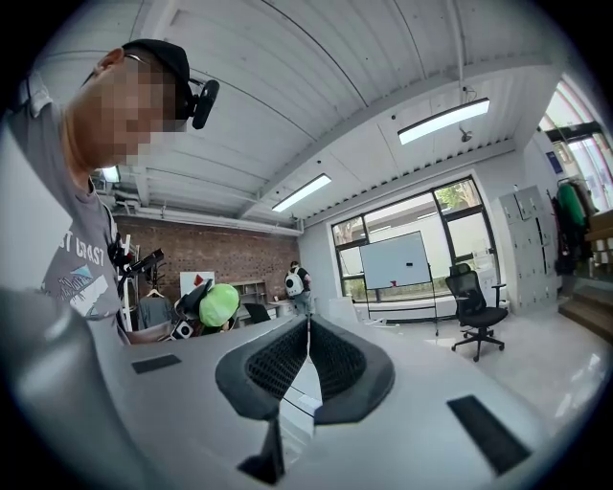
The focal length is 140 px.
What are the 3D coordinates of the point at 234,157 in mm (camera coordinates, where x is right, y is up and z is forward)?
(-977, 1152, 1626)

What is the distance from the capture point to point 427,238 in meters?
2.46

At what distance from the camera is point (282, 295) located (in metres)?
3.60

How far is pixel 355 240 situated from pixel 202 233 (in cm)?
349.8

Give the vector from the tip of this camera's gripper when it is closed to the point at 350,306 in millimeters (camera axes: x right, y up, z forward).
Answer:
(208, -247, 540)

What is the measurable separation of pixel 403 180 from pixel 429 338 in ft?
9.38

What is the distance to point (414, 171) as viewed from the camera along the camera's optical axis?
231.1 centimetres

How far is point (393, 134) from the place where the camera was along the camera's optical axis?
4.868ft

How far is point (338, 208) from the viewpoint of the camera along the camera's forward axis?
348.5cm

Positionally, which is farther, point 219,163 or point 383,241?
point 383,241

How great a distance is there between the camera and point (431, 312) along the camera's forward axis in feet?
6.49

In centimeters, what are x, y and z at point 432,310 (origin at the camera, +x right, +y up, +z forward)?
(221.8, -118.5, 197.0)

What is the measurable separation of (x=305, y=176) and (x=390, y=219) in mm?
2141

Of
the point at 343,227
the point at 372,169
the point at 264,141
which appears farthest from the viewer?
the point at 343,227

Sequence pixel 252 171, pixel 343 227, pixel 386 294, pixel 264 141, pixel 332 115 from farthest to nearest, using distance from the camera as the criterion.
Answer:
pixel 343 227, pixel 386 294, pixel 252 171, pixel 264 141, pixel 332 115

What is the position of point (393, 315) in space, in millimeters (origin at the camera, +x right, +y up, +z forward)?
(1666, -1394, 2426)

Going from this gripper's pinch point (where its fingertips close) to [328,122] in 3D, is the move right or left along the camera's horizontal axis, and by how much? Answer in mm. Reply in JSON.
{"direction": "right", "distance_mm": 233}

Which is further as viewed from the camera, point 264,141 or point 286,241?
point 286,241

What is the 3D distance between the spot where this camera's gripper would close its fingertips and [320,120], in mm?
1855

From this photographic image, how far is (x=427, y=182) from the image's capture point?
2.23 meters

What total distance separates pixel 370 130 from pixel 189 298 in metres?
2.20

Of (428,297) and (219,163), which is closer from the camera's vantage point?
(219,163)

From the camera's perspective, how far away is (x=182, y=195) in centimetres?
206.5

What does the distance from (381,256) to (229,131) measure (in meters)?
2.98

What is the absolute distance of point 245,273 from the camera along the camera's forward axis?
3.04 metres

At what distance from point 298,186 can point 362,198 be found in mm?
1504

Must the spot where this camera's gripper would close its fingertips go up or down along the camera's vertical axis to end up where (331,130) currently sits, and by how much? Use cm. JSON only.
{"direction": "up", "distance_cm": 138.8}
